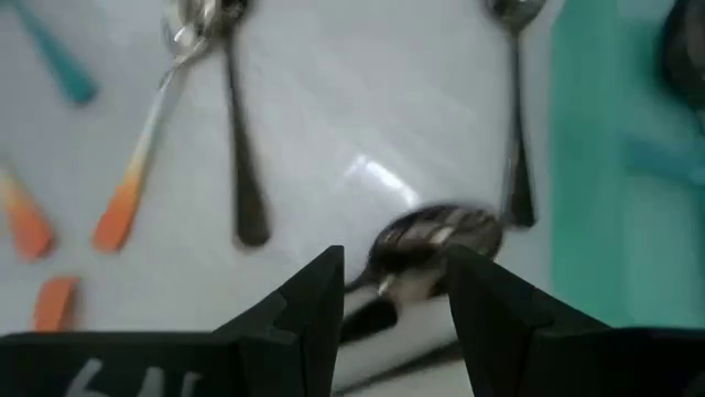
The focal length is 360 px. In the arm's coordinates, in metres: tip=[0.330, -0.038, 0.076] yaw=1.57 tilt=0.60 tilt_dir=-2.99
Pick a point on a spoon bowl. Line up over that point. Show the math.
Spoon bowl: pixel (435, 237)
Where the gripper would land: (393, 269)
Error right in the image ≈ 0.019 m
Error up in the image ≈ 0.013 m
Image right, in the arm's axes = (cos(yaw), sin(yaw)) = (cos(1.57), sin(1.57)) = (0.001, 1.000)
Image up, in the arm's axes = (-sin(yaw), cos(yaw)) = (-1.000, 0.001)
Move = error right * image right + error up * image up = 0.019 * (0.001, 1.000) + 0.013 * (-1.000, 0.001) = (-0.013, 0.019) m
Target = tip + move = (0.330, -0.038) + (-0.013, 0.019) = (0.317, -0.019) m
Distance to move = sqrt((-0.013)^2 + 0.019^2) = 0.023 m
Lined up before the move (within 0.02 m)? 0.023 >= 0.02, so no
